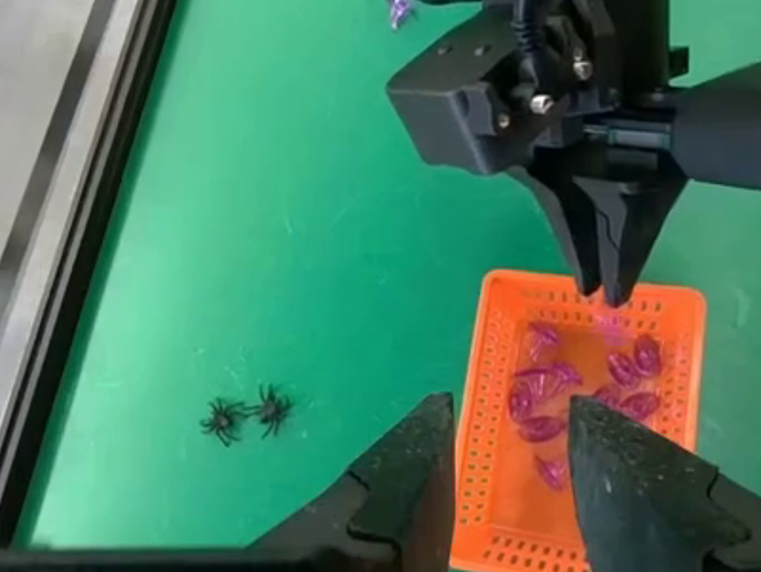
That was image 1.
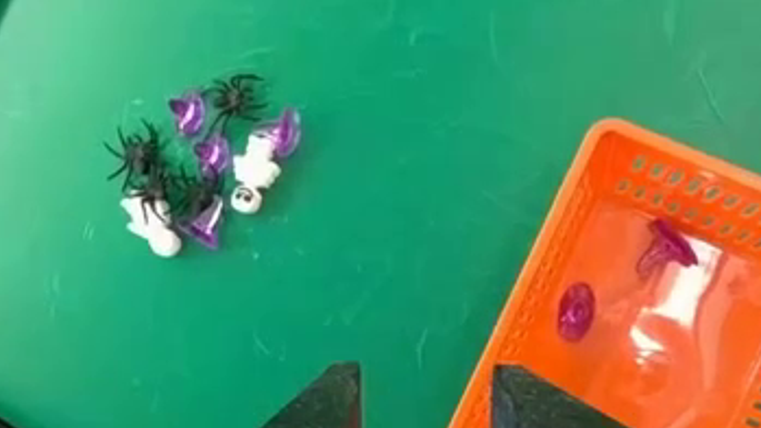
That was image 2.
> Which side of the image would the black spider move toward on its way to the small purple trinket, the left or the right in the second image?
right
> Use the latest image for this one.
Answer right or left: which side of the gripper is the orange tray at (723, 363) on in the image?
right
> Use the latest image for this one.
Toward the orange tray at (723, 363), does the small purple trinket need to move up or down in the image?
down
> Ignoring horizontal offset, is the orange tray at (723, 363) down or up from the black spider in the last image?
down
